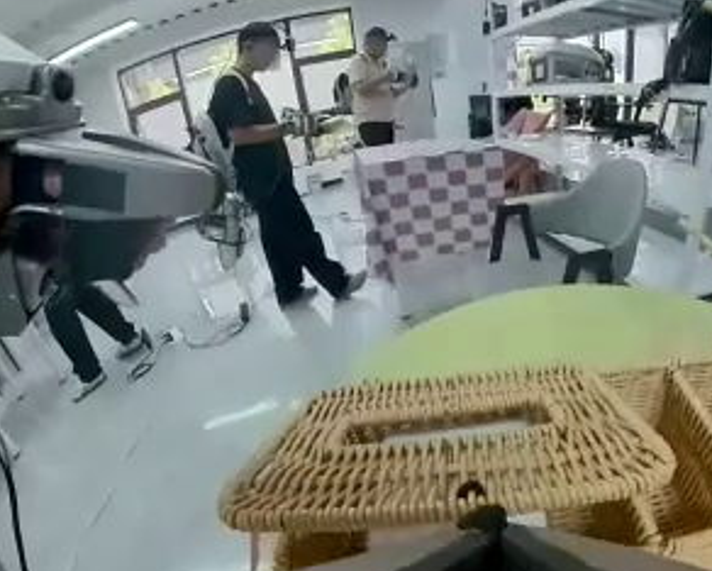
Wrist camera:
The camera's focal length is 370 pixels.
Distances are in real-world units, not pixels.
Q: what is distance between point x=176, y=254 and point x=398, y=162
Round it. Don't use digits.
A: Three hundred sixty-four centimetres
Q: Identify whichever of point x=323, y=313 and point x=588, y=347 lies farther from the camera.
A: Point x=323, y=313
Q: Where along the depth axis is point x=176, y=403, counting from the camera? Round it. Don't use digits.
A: One hundred eighty centimetres
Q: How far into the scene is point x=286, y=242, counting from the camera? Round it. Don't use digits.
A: Two hundred eleven centimetres
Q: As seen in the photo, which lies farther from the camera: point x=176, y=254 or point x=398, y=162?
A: Point x=176, y=254
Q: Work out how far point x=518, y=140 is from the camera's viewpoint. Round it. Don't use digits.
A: Two hundred forty-seven centimetres
